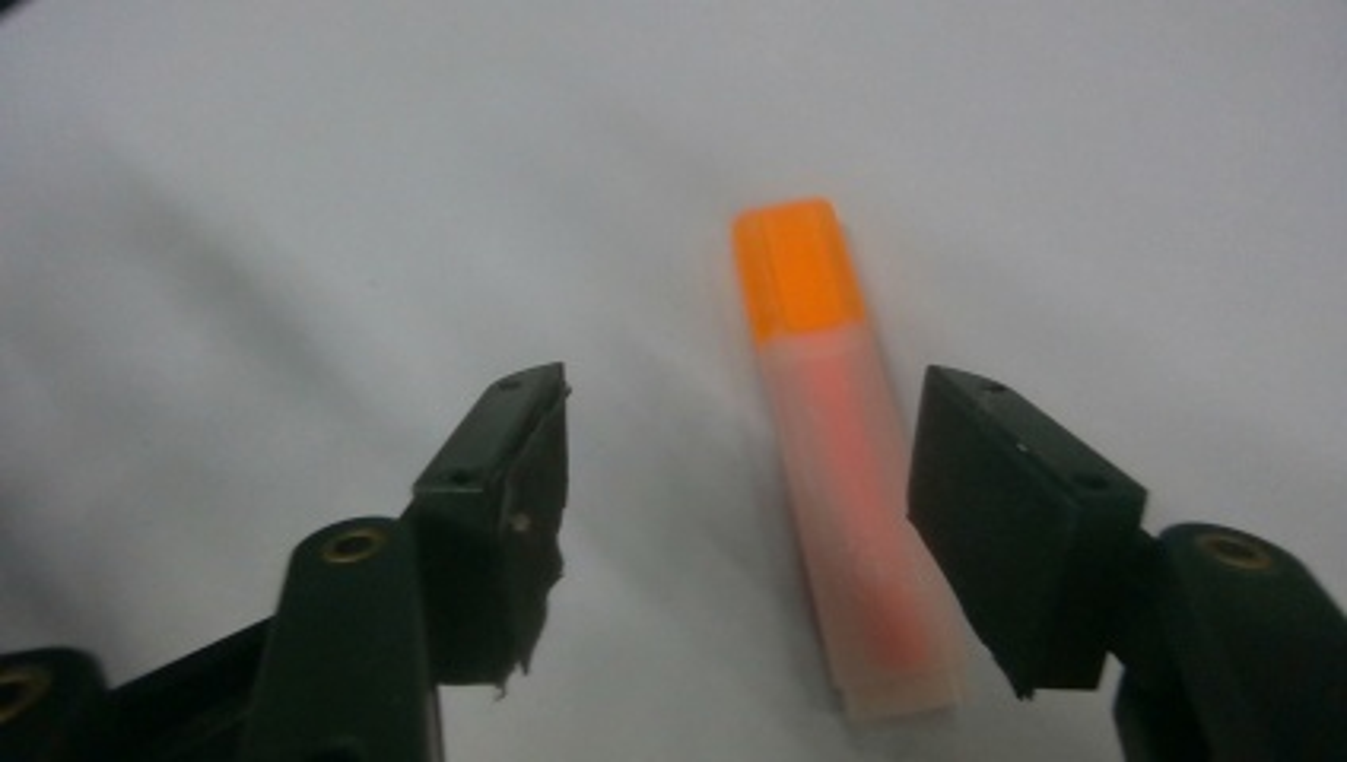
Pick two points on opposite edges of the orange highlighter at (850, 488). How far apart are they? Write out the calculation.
True size ≈ 11.1 cm
Edges: (782, 206), (905, 712)
Size in the image = sqrt((905 - 782)^2 + (712 - 206)^2) = 521 px
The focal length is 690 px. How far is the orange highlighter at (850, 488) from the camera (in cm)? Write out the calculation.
Distance from the camera = focal length * true size / size in the image = 690 * 11.1 / 521 = 14.7 cm
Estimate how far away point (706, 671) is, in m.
0.148
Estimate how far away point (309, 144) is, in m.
0.205
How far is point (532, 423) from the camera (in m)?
0.085
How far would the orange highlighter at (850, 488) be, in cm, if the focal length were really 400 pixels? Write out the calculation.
Distance from the camera = focal length * true size / size in the image = 400 * 11.1 / 521 = 8.5 cm
